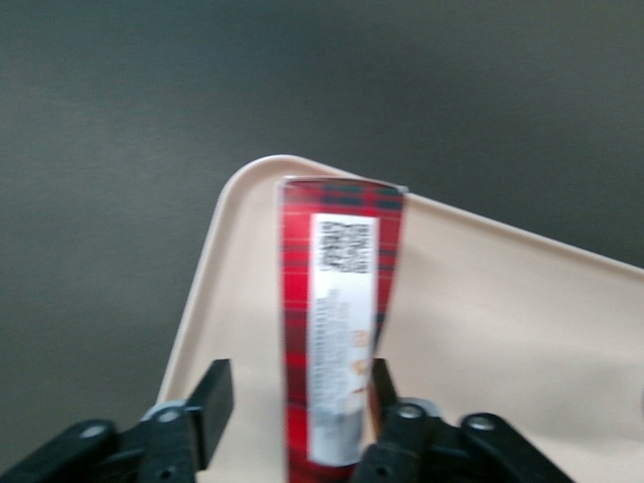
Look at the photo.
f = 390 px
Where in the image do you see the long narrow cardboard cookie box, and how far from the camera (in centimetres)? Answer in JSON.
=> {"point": [337, 332], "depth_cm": 12.0}
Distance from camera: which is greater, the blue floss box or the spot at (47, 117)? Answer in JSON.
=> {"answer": null}
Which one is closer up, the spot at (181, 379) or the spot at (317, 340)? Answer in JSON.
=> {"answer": "spot at (317, 340)"}
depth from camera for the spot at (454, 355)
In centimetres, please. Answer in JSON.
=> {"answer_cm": 22.7}
